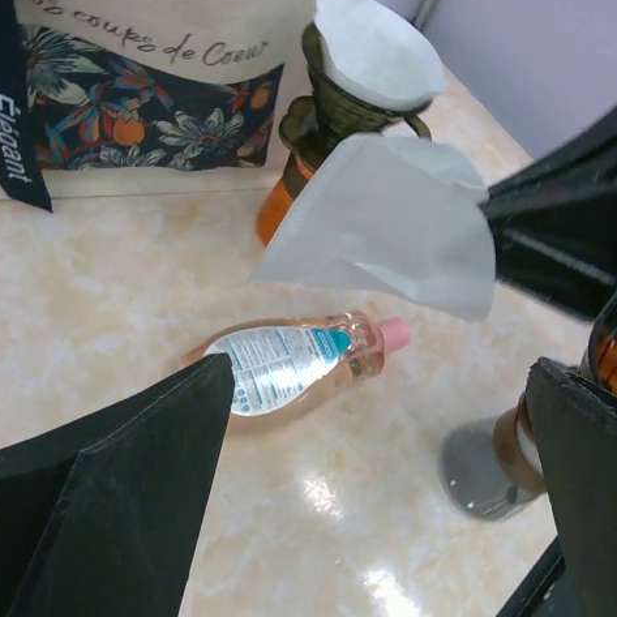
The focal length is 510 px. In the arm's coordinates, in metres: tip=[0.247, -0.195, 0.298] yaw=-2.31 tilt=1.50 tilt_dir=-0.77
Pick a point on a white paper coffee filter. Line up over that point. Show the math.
White paper coffee filter: pixel (388, 219)
Spot straight below the gripper: (236, 547)
Offset right in the image ~ 0.006 m
Offset up in the image ~ 0.066 m
Image right, in the arm's axes = (cos(yaw), sin(yaw)) = (cos(-2.31), sin(-2.31)) = (-0.674, -0.739)
Image up, in the arm's axes = (-sin(yaw), cos(yaw)) = (0.739, -0.674)
Move = offset right * image right + offset up * image up = 0.006 * (-0.674, -0.739) + 0.066 * (0.739, -0.674) = (0.045, -0.049) m
Goal = tip + move = (0.247, -0.195) + (0.045, -0.049) = (0.292, -0.244) m
Length of the move = sqrt(0.045**2 + (-0.049)**2) = 0.067 m
Lined up before moving (within 0.02 m)? 0.067 >= 0.02, so no
